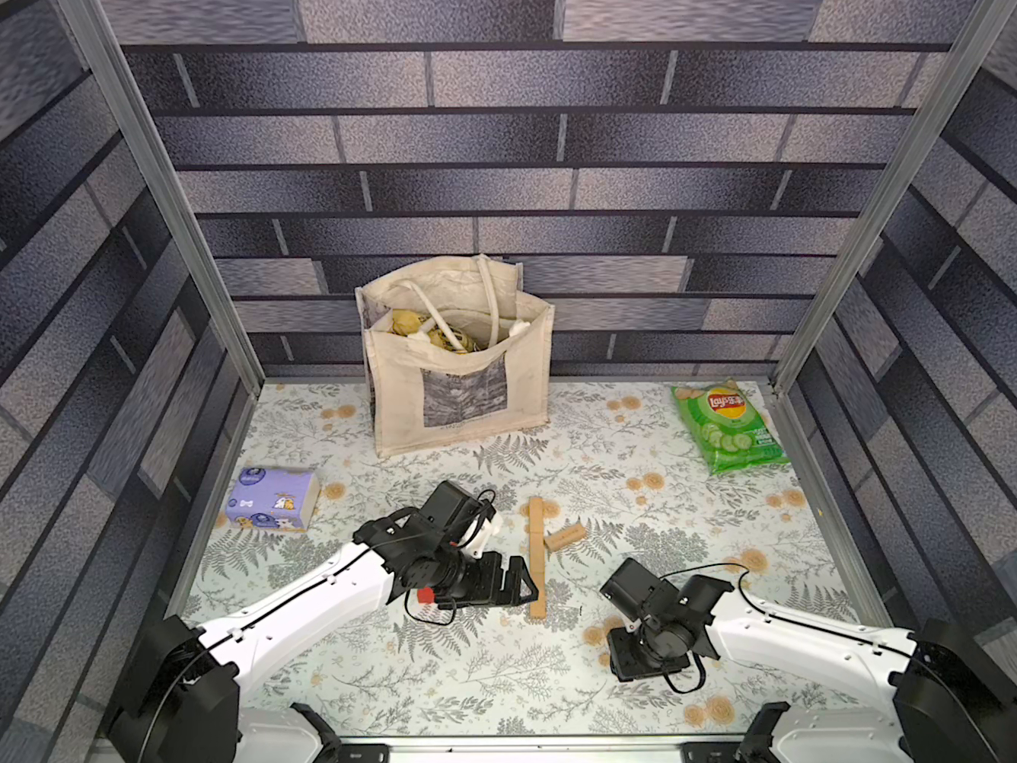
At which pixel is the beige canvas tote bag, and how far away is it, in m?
(452, 344), 0.958 m
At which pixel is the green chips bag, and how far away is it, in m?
(722, 421), 1.070 m
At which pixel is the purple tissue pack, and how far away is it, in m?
(259, 498), 0.973 m
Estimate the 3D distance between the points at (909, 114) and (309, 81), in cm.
91.2
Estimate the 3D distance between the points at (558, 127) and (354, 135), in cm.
32.3
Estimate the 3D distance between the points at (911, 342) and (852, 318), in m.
0.163
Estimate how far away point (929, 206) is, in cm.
86.1
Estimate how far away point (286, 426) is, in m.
1.161
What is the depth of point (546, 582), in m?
0.936
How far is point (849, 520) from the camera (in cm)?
105.8
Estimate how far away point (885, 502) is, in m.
0.952
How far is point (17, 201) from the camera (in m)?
0.639
